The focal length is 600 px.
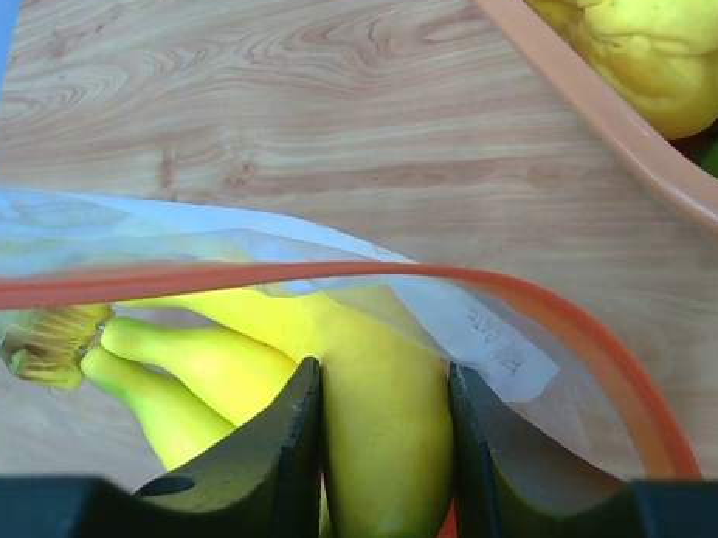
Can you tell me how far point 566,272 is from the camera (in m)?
0.300

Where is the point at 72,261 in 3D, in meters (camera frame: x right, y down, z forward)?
(-0.093, -0.002, 0.200)

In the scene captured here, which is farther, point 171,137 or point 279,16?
point 171,137

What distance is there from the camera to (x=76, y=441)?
497 millimetres

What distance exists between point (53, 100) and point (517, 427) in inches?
26.09

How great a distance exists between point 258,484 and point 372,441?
45 mm

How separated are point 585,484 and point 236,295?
128 mm

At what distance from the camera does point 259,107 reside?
456mm

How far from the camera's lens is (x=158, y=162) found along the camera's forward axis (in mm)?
512

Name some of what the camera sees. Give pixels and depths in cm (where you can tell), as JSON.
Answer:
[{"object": "bag", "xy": [504, 354]}, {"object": "banana", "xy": [376, 472], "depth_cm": 11.1}]

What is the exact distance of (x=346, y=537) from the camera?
109 millimetres

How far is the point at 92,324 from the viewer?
0.209 m

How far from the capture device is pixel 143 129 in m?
0.533

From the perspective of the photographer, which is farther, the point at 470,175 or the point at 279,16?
the point at 279,16

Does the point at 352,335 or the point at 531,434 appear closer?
the point at 531,434

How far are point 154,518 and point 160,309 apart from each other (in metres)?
0.180

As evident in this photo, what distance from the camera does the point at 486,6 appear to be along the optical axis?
158 millimetres

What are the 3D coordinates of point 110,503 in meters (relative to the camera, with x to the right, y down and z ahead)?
(-0.017, 0.016, 0.040)
